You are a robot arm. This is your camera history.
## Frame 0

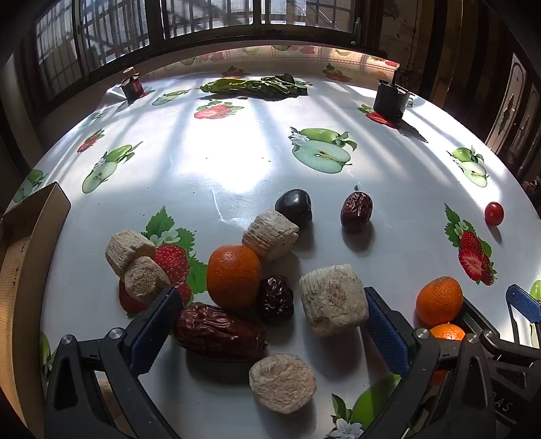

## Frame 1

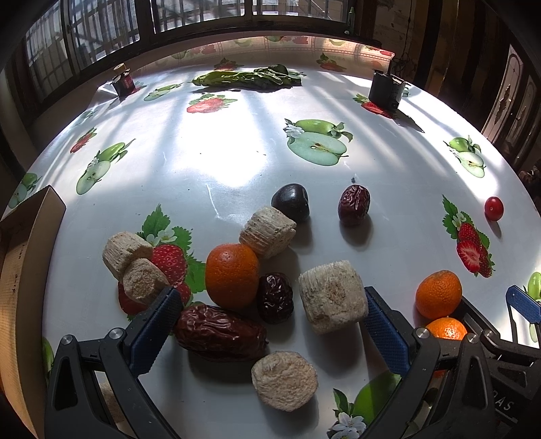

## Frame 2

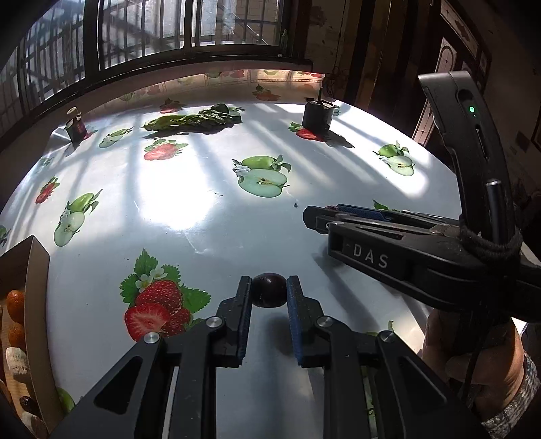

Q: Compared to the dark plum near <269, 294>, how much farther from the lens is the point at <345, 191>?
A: From the camera, the point at <345, 191> is more distant than the dark plum near <269, 294> by 5.3 inches.
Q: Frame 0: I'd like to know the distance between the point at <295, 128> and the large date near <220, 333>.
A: Measured point to point, the point at <295, 128> and the large date near <220, 333> are 8.9 inches apart.
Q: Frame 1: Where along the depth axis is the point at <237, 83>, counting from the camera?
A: The z-distance from the camera to the point at <237, 83> is 11.6 inches.
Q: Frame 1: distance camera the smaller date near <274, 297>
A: Seen from the camera, the smaller date near <274, 297> lies at a depth of 3.8 inches.
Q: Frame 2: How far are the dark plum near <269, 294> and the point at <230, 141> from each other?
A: The distance separating the dark plum near <269, 294> and the point at <230, 141> is roughly 10.6 inches.
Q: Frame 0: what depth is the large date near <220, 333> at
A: In camera coordinates, the large date near <220, 333> has a depth of 3.1 inches.
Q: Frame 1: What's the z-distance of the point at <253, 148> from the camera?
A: Along the camera's viewing axis, the point at <253, 148> is 7.3 inches out.
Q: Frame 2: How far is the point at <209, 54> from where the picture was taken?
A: The point at <209, 54> sits 32.7 inches from the camera.
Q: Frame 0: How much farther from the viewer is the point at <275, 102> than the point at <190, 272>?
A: Along the optical axis, the point at <275, 102> is offset behind the point at <190, 272> by 6.3 inches.
